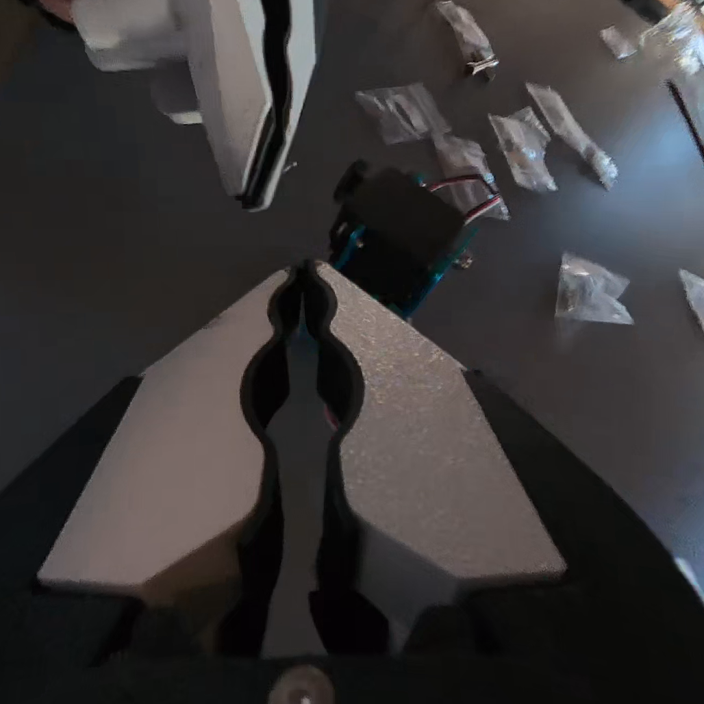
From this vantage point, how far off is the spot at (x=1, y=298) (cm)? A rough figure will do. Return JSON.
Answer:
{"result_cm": 17}
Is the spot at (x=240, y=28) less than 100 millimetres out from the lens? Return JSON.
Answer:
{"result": false}
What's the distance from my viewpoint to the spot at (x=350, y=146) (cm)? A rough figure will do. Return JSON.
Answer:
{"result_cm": 30}
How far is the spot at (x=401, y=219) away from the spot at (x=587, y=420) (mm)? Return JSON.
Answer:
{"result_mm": 170}
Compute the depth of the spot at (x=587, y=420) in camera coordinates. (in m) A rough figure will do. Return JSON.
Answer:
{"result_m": 0.30}
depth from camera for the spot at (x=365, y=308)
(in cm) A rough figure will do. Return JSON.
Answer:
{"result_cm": 11}
